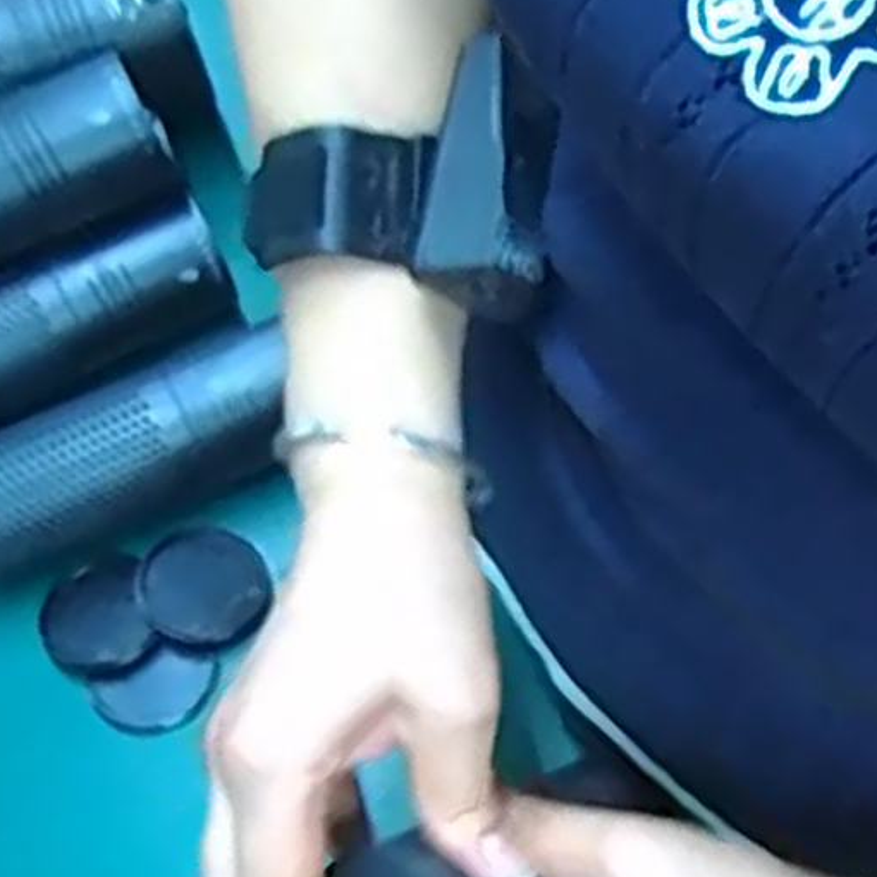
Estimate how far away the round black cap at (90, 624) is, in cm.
51.1
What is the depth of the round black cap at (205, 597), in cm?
51.7
